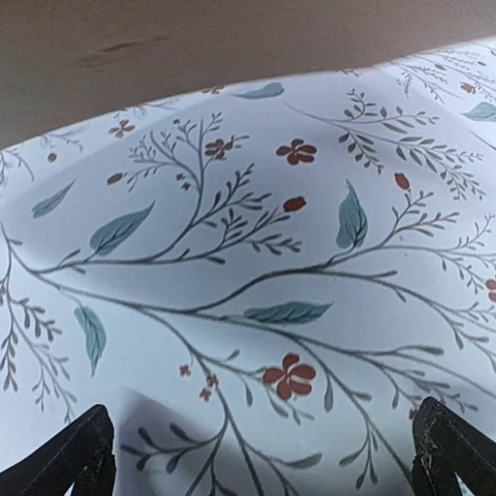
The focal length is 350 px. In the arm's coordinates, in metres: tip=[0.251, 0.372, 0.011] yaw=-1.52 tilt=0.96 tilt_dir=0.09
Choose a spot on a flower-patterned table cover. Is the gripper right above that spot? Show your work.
Flower-patterned table cover: pixel (253, 268)
Spot straight below the gripper: (263, 427)
Gap right in the image ~ -0.002 m
Gap up in the image ~ 0.055 m
Image right, in the arm's axes = (cos(yaw), sin(yaw)) = (cos(-1.52), sin(-1.52)) = (0.051, -0.999)
Image up, in the arm's axes = (-sin(yaw), cos(yaw)) = (0.999, 0.051)
Move = gap right * image right + gap up * image up = -0.002 * (0.051, -0.999) + 0.055 * (0.999, 0.051) = (0.055, 0.005) m
New position = tip + move = (0.251, 0.372) + (0.055, 0.005) = (0.306, 0.377) m
Length of the move = sqrt(0.055**2 + 0.005**2) = 0.055 m
Lined up (within 0.02 m)? 0.055 >= 0.02, so no
